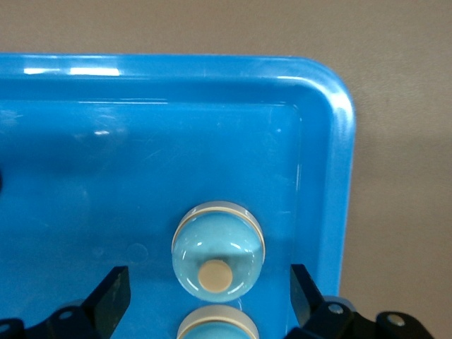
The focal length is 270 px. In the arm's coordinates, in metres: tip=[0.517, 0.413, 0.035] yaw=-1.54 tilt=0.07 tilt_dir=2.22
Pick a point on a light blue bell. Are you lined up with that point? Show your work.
Light blue bell: at (219, 248)
Going straight down, the gripper lands at: (209, 270)
Offset right in the picture ≈ 0.006 m
Offset up in the picture ≈ 0.015 m
Picture right, in the arm's axes = (cos(yaw), sin(yaw)) = (cos(-1.54), sin(-1.54)) = (0.031, -1.000)
Picture up, in the arm's axes = (-sin(yaw), cos(yaw)) = (1.000, 0.031)
Move = offset right × picture right + offset up × picture up = 0.006 × (0.031, -1.000) + 0.015 × (1.000, 0.031) = (0.015, -0.006) m
Goal = tip + move = (0.517, 0.413) + (0.015, -0.006) = (0.532, 0.407) m
Distance to move = √(0.015² + (-0.006)²) = 0.016 m
Lined up (within 0.02 m)? 0.016 < 0.02, so yes
